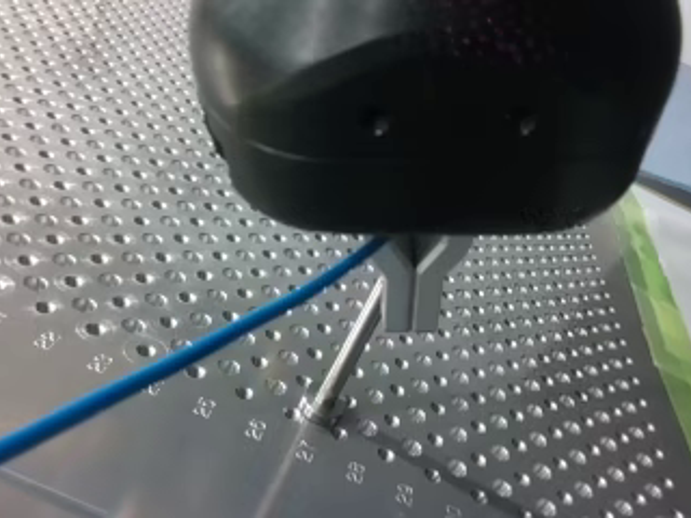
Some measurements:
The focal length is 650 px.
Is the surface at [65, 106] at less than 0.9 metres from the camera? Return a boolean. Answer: True
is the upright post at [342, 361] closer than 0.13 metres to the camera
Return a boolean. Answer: False
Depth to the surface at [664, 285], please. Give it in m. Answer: 0.533 metres.
